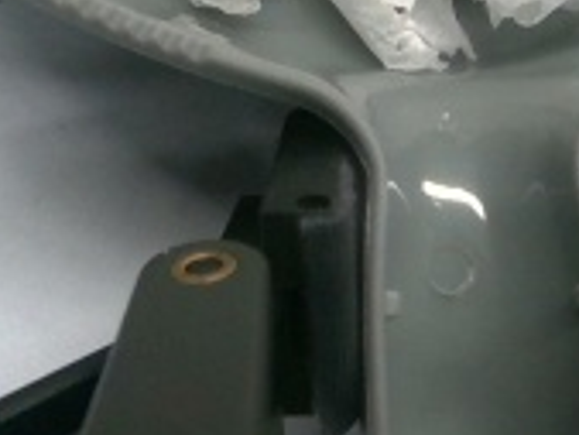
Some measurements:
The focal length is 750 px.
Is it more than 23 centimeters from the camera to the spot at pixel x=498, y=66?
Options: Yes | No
No
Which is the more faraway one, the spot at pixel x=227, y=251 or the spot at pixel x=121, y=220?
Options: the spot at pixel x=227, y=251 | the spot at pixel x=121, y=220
the spot at pixel x=121, y=220
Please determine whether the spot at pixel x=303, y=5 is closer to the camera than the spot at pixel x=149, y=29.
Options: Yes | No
No
